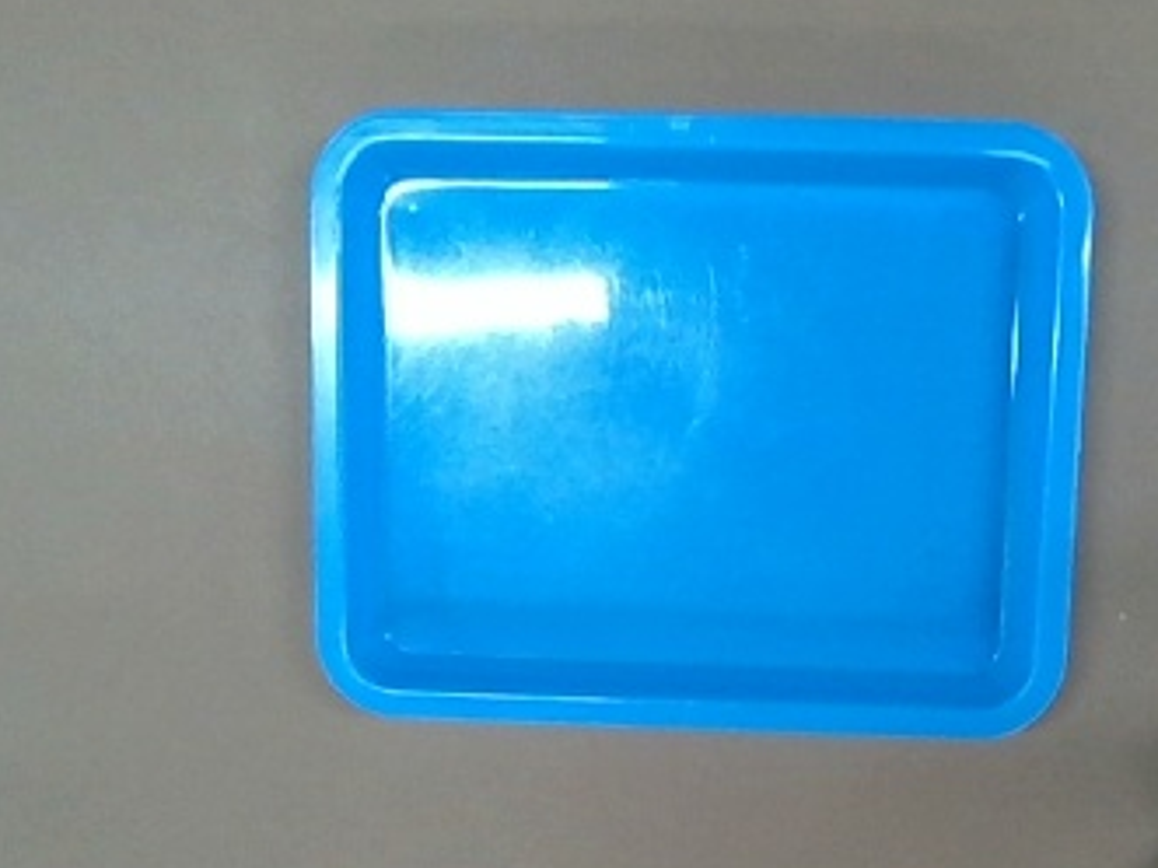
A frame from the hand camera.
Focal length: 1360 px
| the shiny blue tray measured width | 0.34 m |
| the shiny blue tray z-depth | 0.62 m |
